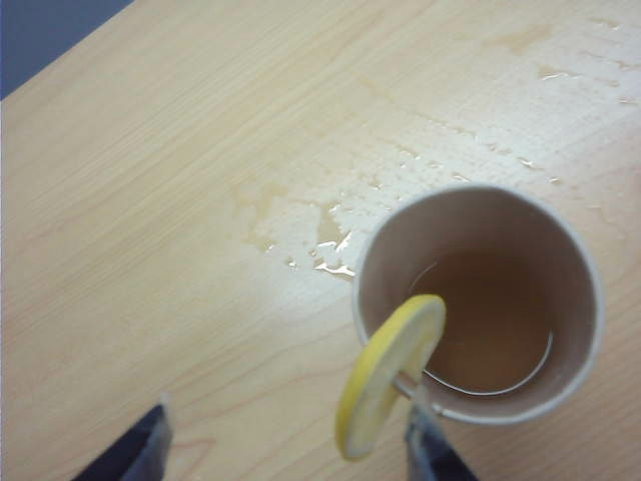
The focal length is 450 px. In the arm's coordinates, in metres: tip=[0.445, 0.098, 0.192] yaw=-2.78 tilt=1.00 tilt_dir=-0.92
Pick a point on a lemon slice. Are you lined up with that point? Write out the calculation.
Lemon slice: pixel (389, 386)
Spot straight below the gripper: (338, 430)
Gap right in the picture ≈ 0.009 m
Gap up in the picture ≈ 0.014 m
Picture right, in the arm's axes = (cos(yaw), sin(yaw)) = (cos(-2.78), sin(-2.78)) = (-0.935, -0.354)
Picture up, in the arm's axes = (-sin(yaw), cos(yaw)) = (0.354, -0.935)
Move = gap right · picture right + gap up · picture up = 0.009 · (-0.935, -0.354) + 0.014 · (0.354, -0.935) = (-0.003, -0.016) m
Goal = tip + move = (0.445, 0.098) + (-0.003, -0.016) = (0.442, 0.082) m
Length of the move = √((-0.003)² + (-0.016)²) = 0.016 m
Lined up (within 0.02 m)? 0.016 < 0.02, so yes
